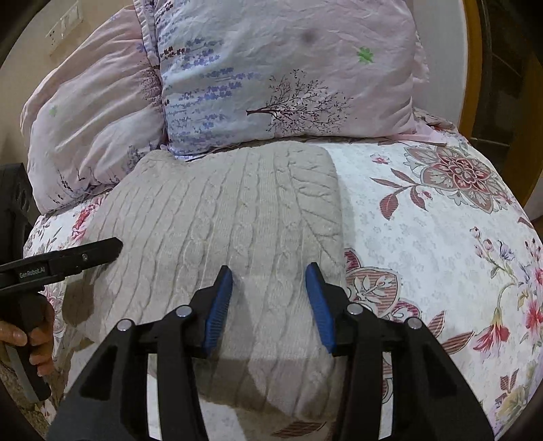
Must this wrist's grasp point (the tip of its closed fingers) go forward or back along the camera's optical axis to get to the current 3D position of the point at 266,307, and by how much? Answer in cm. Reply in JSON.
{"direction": "back", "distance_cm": 2.4}

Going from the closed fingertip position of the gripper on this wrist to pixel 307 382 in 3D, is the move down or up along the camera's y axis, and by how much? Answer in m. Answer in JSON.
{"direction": "down", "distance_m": 0.040}

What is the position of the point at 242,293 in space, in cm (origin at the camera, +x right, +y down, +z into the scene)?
(-1.6, 4.1, 11.2)

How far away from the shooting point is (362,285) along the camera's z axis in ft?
0.45

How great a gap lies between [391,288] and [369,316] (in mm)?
78

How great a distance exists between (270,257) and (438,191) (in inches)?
8.44

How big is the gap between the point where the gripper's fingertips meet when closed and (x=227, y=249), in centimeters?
3.4

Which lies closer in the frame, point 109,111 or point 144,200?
point 144,200

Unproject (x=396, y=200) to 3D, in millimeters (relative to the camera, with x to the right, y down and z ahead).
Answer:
(128, -21, 187)

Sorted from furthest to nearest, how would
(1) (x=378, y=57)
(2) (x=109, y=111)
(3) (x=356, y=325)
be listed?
(2) (x=109, y=111) > (1) (x=378, y=57) > (3) (x=356, y=325)

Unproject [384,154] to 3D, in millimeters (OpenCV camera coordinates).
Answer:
(154, -90, 244)

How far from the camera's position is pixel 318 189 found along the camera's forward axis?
0.15 m

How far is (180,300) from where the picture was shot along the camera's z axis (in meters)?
0.11

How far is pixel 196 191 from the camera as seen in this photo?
0.17 meters

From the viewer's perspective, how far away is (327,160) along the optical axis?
0.18 m

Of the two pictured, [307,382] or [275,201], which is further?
[275,201]

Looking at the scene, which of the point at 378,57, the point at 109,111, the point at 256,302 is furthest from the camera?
the point at 109,111

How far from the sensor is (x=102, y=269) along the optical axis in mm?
130

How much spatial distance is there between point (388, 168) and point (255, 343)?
9.40 inches

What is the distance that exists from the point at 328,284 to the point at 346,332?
0.03 meters

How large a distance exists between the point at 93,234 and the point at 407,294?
284mm

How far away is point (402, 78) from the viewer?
0.664 ft

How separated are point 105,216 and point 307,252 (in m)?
0.20

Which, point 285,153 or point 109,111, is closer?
point 285,153

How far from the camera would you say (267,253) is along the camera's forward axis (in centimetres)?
12.8

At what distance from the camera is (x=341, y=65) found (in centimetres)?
19.5

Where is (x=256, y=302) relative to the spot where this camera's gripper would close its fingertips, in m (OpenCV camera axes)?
(-0.009, 0.008, -0.022)
